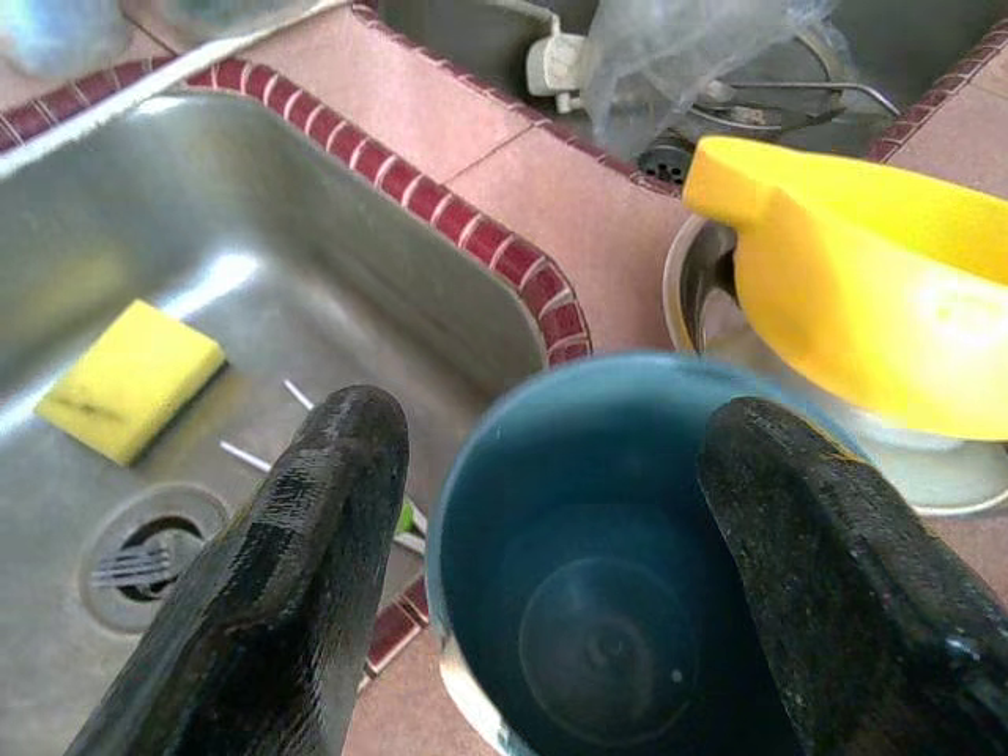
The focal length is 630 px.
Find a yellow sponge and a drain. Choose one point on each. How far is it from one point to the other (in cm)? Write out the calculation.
Yellow sponge: pixel (148, 363), depth ≈ 40.2 cm
Drain: pixel (166, 511), depth ≈ 38.3 cm
Difference across the image ≈ 9.4 cm
Depth difference = 40.2 - 38.3 = 1.9 cm
Distance = sqrt(difference across the image^2 + depth difference^2) = sqrt(9.4^2 + 1.9^2) = 9.6 cm
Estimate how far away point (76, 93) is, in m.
0.34
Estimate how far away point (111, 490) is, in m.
0.39
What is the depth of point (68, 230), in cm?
36.2
